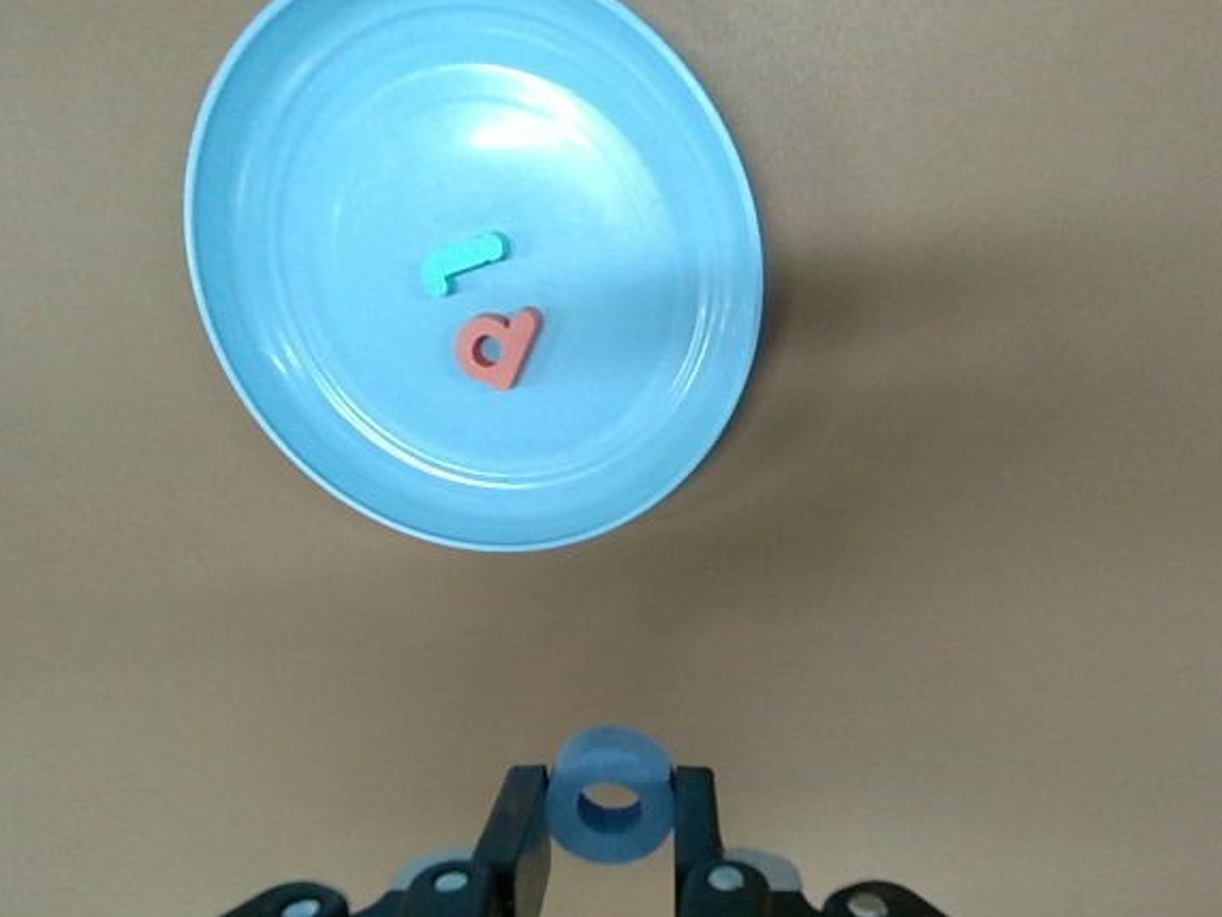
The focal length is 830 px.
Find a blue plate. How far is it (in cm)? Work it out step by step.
Location: (394, 127)
Edge pixels: (191, 263), (761, 263)
Size in the image = 761 - 191 = 570 px
Physical size ≈ 19.5 cm
Depth = focal length × physical size / size in the image = 830 × 19.5 / 570 = 28.4 cm
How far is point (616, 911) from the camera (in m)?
0.42
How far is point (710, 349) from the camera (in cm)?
28.7
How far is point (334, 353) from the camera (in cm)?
30.9
